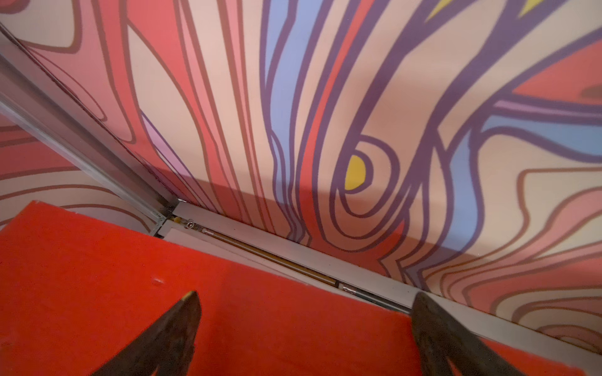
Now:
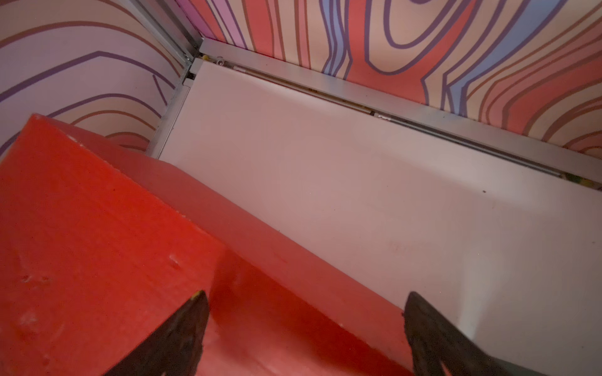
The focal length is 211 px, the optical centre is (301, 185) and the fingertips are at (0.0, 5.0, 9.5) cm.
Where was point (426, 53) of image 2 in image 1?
[375, 245]
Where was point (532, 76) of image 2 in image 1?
[475, 276]
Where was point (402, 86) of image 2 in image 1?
[361, 260]
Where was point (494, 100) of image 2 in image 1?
[451, 285]
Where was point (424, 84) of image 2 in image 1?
[381, 263]
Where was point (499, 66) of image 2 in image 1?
[442, 264]
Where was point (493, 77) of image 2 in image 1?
[442, 270]
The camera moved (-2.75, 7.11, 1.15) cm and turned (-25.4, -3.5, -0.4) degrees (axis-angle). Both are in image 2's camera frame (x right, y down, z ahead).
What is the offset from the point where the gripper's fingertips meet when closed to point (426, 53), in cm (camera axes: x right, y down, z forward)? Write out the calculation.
Match in image 1: (375, 245)
Lens distortion: small, but non-square pixels can throw off triangulation
Estimated depth ~ 18.1 cm
Right of the camera ~ 10.7 cm
Down from the camera ~ -10.6 cm
Offset = (right, down, depth) - fingertips = (10.7, -10.6, 18.1) - (0.0, 5.0, 9.5) = (10.7, -15.6, 8.6) cm
Is that point where the fingertips would close? no
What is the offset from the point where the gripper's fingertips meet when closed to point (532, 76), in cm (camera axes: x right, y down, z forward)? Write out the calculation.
Match in image 1: (475, 276)
Lens distortion: small, but non-square pixels can throw off triangulation
Estimated depth ~ 16.3 cm
Right of the camera ~ 17.9 cm
Down from the camera ~ -7.9 cm
Offset = (right, down, depth) - fingertips = (17.9, -7.9, 16.3) - (0.0, 5.0, 9.5) = (17.9, -12.9, 6.8) cm
Is that point where the fingertips would close? no
